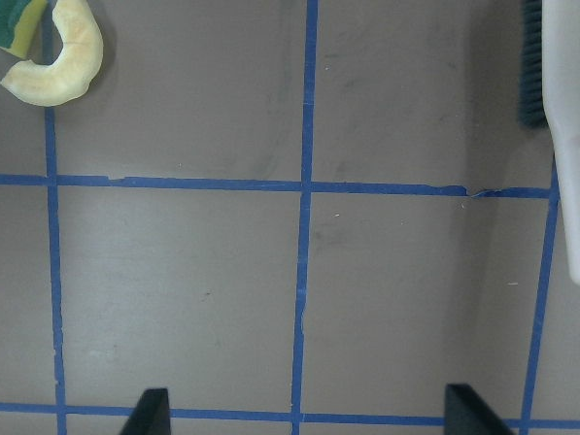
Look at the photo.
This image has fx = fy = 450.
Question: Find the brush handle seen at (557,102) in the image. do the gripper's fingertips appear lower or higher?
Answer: lower

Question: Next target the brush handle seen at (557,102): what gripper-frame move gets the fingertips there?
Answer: right by 22.1 cm, up by 14.6 cm, forward by 21.9 cm

